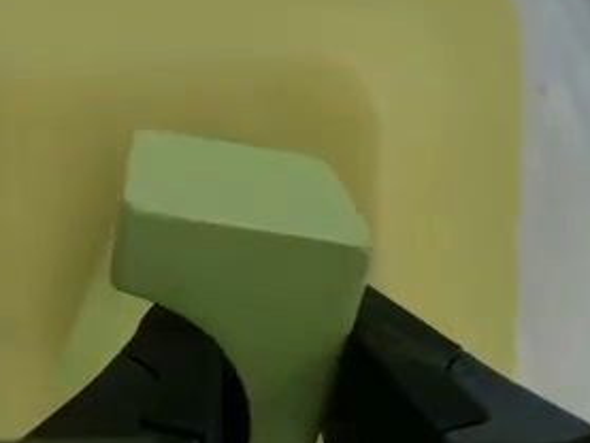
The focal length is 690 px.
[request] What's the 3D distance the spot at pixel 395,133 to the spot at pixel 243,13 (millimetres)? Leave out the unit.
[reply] 48
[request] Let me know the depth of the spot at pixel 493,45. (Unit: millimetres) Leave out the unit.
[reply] 177
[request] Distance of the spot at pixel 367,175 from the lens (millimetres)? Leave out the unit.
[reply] 176
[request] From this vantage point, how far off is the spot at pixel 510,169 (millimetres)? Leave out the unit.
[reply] 179
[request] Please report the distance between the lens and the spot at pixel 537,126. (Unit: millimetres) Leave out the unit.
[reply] 179
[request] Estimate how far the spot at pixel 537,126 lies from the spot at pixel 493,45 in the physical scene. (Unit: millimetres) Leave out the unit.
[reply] 23
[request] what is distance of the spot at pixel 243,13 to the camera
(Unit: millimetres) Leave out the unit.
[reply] 172
